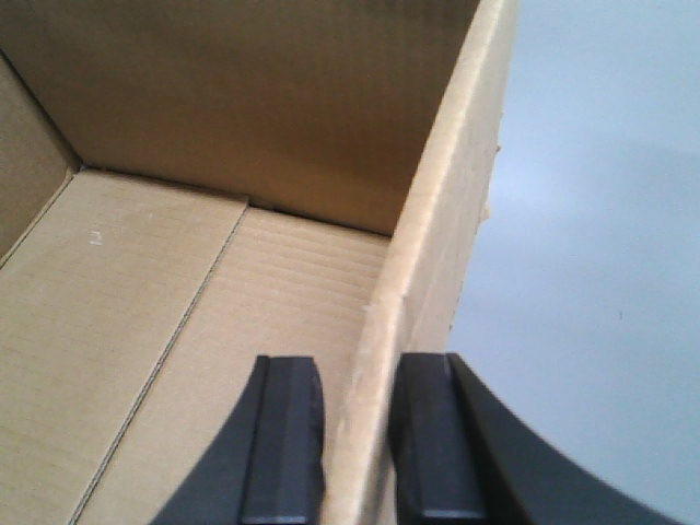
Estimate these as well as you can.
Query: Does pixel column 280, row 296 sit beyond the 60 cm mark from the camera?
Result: no
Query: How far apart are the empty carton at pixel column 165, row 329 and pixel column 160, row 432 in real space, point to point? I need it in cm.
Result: 6.0
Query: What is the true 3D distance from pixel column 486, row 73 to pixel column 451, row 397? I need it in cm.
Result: 9.5
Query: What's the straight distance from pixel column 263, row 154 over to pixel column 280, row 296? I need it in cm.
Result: 8.7
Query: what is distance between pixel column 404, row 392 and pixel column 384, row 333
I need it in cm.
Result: 1.1
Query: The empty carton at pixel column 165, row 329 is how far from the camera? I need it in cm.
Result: 32.2
